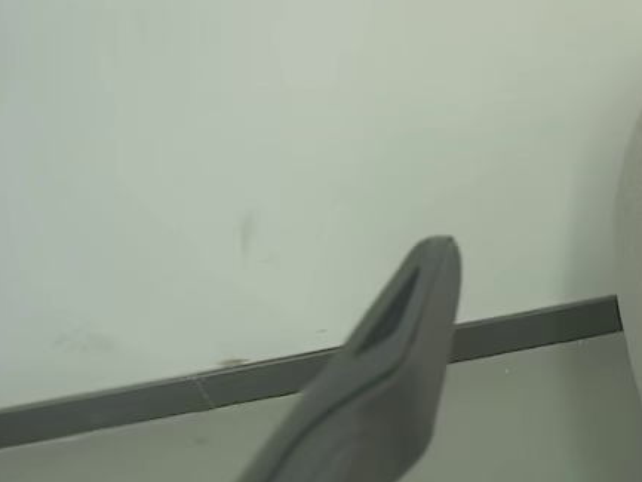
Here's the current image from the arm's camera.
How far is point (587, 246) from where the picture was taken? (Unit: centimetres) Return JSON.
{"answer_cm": 59.8}
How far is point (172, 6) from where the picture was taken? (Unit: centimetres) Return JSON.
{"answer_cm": 51.5}
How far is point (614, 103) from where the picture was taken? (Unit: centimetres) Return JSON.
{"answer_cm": 50.8}
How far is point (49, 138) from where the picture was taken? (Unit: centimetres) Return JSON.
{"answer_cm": 59.4}
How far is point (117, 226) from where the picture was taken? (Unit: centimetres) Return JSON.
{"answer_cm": 64.0}
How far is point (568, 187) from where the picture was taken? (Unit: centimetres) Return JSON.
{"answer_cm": 56.1}
